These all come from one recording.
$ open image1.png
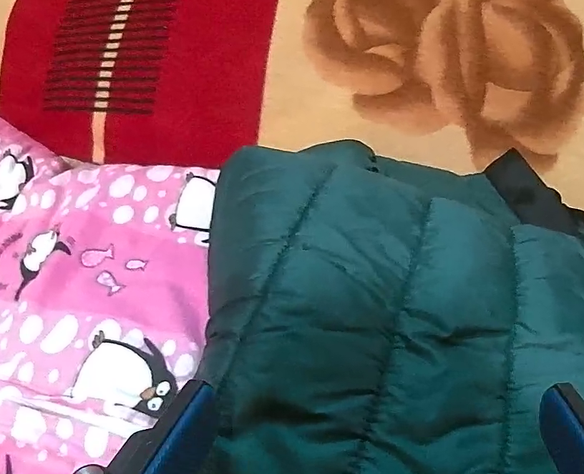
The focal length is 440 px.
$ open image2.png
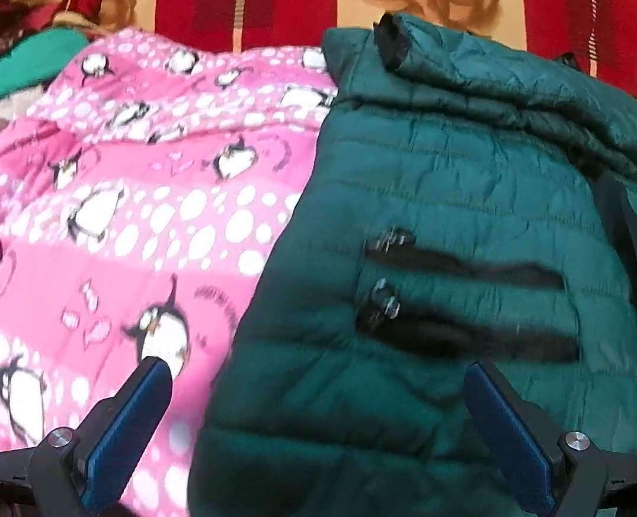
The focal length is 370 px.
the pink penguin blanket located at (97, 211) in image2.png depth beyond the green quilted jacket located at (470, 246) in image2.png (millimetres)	52
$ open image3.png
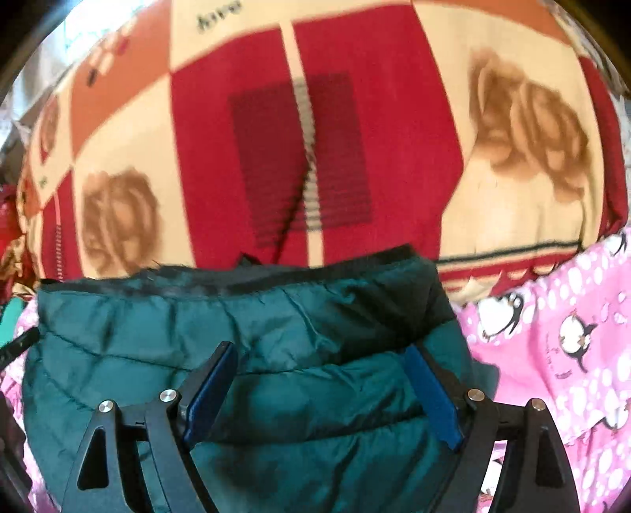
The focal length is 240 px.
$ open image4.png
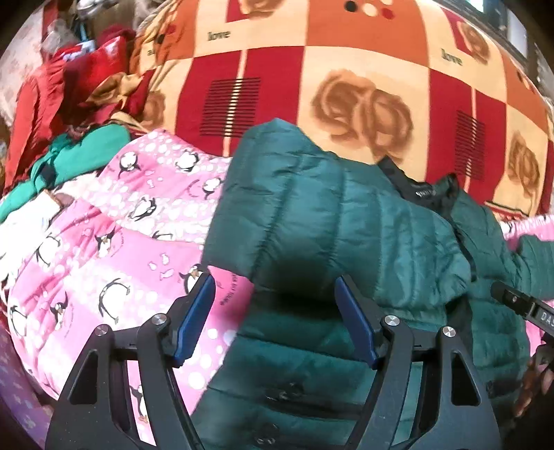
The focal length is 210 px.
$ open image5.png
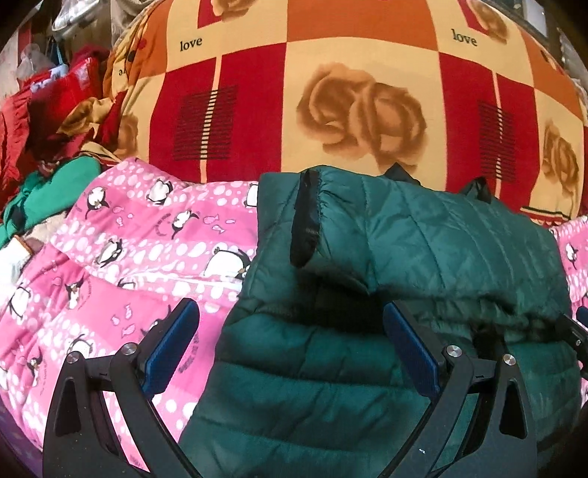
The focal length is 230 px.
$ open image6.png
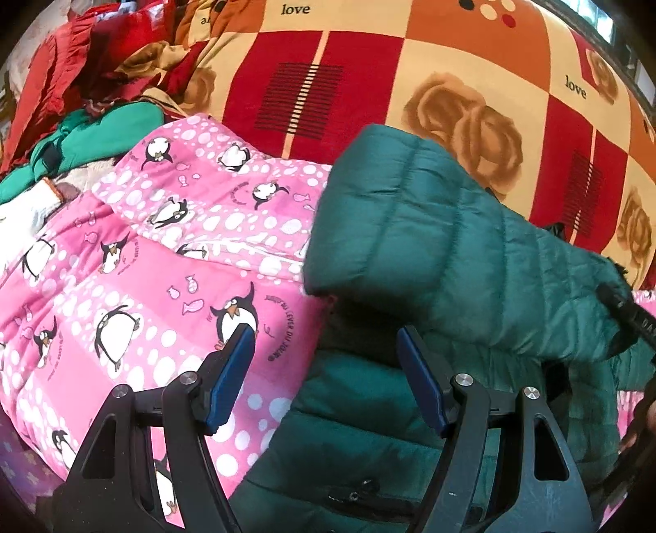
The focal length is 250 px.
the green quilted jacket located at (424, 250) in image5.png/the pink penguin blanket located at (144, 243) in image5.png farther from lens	pink penguin blanket
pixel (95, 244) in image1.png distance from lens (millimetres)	246
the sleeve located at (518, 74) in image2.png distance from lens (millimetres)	241
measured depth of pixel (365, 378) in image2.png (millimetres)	140
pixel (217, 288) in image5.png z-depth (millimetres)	199
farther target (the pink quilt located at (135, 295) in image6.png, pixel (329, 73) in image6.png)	pixel (329, 73) in image6.png
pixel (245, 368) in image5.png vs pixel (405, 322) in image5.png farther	pixel (245, 368) in image5.png
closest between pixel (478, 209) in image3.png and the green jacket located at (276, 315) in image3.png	green jacket located at (276, 315) in image3.png
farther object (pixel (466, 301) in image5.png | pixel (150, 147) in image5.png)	pixel (150, 147) in image5.png
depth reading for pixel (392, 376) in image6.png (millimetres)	145
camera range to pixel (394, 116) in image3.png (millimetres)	161
